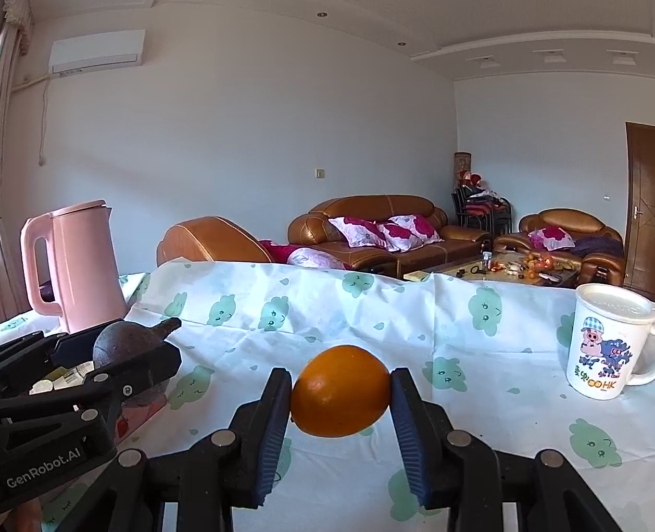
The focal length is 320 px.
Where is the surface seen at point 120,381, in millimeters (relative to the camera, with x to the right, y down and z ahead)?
(-90, 47, 109)

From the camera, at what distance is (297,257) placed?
62.57 inches

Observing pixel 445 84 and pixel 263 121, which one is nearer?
pixel 263 121

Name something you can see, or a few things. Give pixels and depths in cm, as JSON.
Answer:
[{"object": "orange", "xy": [340, 390], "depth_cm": 10.5}, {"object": "cup", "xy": [605, 347], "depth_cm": 20.1}]

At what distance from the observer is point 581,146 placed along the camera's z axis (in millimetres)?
2853

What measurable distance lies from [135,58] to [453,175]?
4.235m

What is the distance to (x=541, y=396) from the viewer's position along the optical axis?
0.777 feet

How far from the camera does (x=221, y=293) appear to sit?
0.493 m

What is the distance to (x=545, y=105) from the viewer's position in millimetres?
3118

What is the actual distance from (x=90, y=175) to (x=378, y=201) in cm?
271.2

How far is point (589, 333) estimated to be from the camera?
218mm

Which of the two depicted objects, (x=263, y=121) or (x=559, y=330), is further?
(x=263, y=121)

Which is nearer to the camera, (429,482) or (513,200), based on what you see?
(429,482)

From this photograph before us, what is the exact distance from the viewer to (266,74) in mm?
2555

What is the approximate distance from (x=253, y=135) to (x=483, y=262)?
212.2cm

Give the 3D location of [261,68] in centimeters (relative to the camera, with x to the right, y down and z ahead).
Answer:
(-61.9, -183.4, 251.0)

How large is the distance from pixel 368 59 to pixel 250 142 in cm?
186.4

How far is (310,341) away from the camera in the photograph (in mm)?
389
